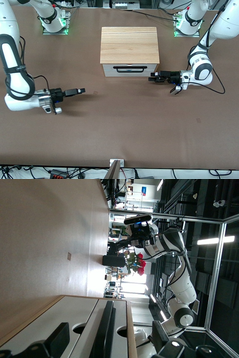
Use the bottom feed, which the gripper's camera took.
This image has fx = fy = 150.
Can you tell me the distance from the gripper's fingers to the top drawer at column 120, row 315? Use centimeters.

About 17.4 centimeters.

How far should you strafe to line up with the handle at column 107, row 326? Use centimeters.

Left 1.1 centimeters.

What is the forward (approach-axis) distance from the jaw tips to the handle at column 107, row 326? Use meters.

About 0.056 meters.

